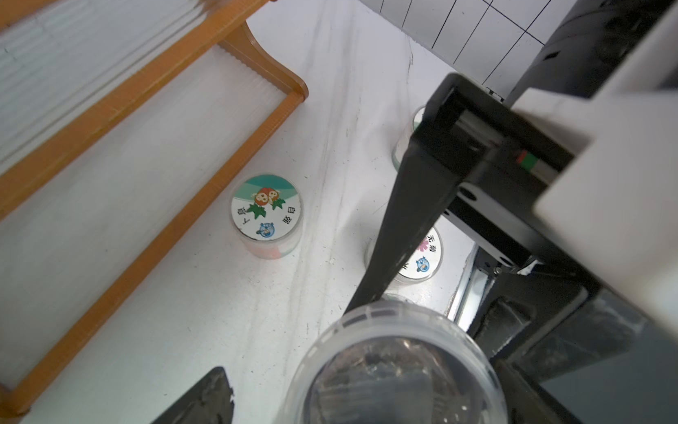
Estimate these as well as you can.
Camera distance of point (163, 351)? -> Approx. 324 millimetres
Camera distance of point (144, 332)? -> Approx. 327 millimetres
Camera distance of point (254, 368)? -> Approx. 335 millimetres
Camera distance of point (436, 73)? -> Approx. 544 millimetres
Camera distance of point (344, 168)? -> Approx. 439 millimetres
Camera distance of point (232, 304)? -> Approx. 352 millimetres
